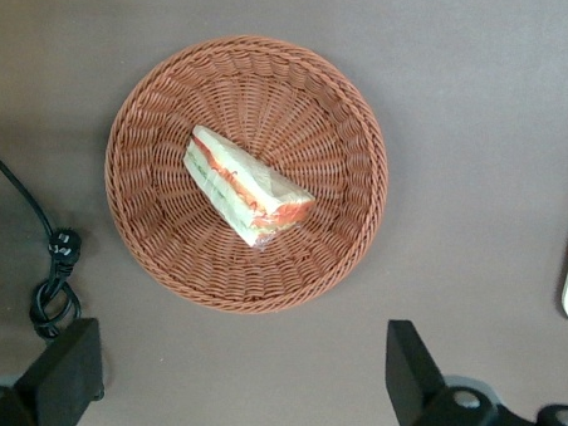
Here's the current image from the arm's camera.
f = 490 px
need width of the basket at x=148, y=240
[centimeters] It's about 29.3 cm across.
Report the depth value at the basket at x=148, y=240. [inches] Close to 21.1 in.
